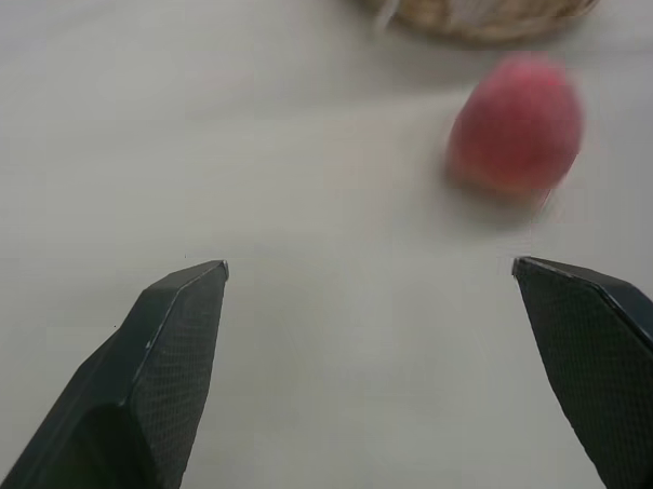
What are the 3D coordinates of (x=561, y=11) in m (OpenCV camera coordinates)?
(0.141, -0.140, 0.253)

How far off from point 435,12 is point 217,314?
0.26 metres

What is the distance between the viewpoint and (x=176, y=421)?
6.8 cm

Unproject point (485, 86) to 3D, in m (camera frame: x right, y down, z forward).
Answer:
(0.070, -0.070, 0.188)

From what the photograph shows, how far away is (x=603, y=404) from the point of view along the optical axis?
2.77 inches

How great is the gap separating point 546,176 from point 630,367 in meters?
0.13

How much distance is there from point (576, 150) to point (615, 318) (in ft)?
0.45

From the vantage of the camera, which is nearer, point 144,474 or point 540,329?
point 144,474

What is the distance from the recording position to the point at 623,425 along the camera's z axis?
0.07m

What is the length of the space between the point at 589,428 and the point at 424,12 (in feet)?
0.87

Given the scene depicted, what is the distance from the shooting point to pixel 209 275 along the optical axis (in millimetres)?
87

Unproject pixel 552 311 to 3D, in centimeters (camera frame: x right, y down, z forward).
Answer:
(4.6, 1.4, 8.6)

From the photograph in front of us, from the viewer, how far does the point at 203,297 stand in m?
0.08

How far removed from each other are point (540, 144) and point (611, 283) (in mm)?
115

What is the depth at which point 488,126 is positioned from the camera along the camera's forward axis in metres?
0.18

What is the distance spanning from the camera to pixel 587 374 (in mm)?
75

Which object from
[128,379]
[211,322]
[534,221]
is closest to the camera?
[128,379]

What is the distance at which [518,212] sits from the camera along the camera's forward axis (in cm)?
20.8

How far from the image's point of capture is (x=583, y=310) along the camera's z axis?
0.08 m

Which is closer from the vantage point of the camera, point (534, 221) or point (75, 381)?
point (75, 381)

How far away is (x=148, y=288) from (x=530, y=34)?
0.925 ft

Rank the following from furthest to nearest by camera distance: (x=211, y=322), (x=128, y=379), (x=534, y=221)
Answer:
(x=534, y=221) > (x=211, y=322) > (x=128, y=379)

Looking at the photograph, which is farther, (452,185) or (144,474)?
(452,185)
